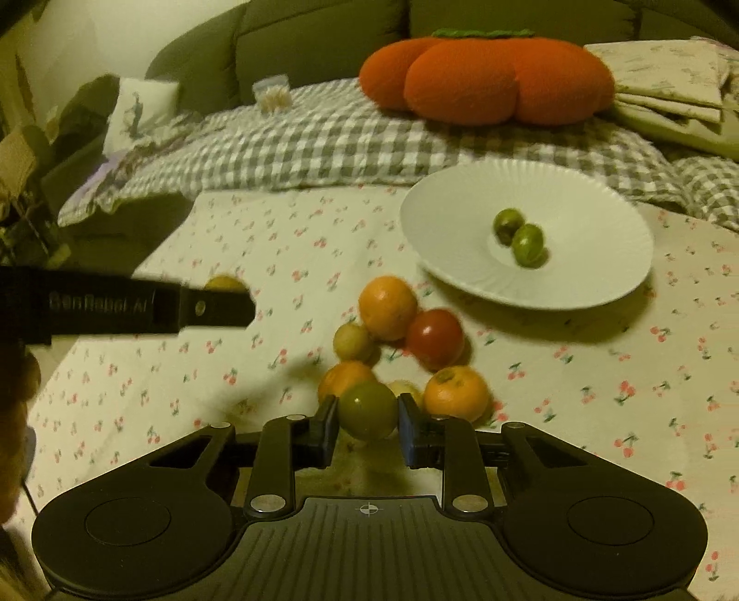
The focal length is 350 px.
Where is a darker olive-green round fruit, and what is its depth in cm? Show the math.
Location: (368, 407)
Edges: (368, 381), (368, 440)
Size in the image = 440 - 381 = 59 px
Physical size: about 2.3 cm
Distance from the camera = focal length * physical size / size in the image = 350 * 2.3 / 59 = 13.6 cm
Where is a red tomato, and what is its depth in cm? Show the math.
Location: (434, 336)
Edges: (416, 316), (456, 359)
Size in the image = sqrt((456 - 416)^2 + (359 - 316)^2) = 59 px
Physical size: about 3.6 cm
Distance from the camera = focal length * physical size / size in the image = 350 * 3.6 / 59 = 21.4 cm
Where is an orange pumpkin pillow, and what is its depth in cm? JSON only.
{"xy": [470, 80], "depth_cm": 28.4}
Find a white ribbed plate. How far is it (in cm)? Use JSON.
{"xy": [599, 238], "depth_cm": 23.7}
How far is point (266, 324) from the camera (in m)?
0.271
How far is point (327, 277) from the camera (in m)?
0.291
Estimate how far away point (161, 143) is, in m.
0.726
